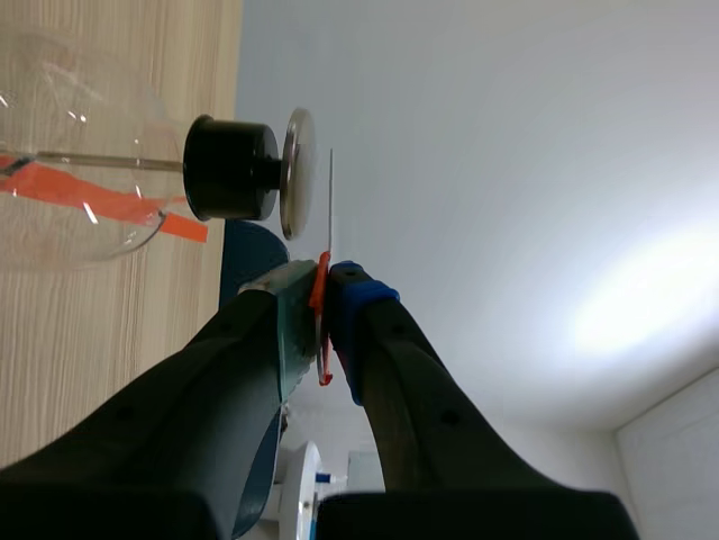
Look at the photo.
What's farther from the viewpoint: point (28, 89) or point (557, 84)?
I think point (557, 84).
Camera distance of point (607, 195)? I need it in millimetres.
Approximately 1207 mm.
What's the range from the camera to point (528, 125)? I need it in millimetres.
Depth: 1062 mm.
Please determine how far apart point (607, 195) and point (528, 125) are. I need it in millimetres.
approx 341 mm
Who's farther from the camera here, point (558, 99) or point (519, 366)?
Point (519, 366) is farther.
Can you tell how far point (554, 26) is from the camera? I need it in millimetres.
Close to 892 mm.
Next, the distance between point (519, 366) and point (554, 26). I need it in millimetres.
I'd say 1496 mm.
